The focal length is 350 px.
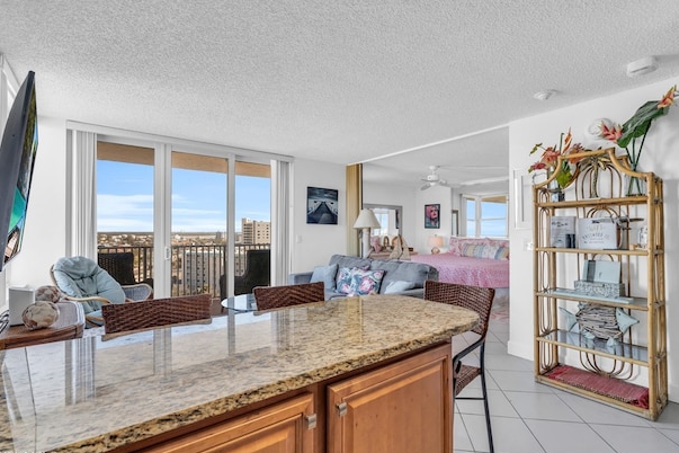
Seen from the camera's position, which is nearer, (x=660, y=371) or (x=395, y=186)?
(x=660, y=371)

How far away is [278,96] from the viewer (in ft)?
9.29

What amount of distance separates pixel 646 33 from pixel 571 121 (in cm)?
114

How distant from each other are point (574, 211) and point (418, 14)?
227 centimetres

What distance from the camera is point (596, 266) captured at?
271 centimetres

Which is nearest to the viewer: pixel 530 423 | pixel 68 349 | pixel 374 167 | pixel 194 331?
pixel 68 349

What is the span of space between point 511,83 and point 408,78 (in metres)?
0.77

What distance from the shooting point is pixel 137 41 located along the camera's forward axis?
2020 mm

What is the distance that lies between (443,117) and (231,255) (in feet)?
10.1

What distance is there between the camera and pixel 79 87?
2.68 meters

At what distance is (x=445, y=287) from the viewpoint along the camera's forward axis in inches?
79.1

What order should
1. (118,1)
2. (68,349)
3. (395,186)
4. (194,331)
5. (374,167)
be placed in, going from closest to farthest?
(68,349), (194,331), (118,1), (374,167), (395,186)

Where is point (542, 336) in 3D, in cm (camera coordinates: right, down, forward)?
(166, 90, 288)

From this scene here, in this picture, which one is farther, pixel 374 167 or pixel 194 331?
pixel 374 167

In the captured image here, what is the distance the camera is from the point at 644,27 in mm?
1874

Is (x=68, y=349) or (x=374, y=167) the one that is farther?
(x=374, y=167)

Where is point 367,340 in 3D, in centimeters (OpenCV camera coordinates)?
(8, 33, 103)

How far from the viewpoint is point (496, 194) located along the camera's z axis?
8172 millimetres

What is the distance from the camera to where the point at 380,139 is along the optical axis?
4.15m

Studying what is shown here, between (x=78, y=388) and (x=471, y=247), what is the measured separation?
7088 mm

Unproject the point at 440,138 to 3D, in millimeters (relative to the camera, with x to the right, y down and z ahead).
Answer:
(1170, -1018, 4094)

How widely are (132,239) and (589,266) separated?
4498 millimetres

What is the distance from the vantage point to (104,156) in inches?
154
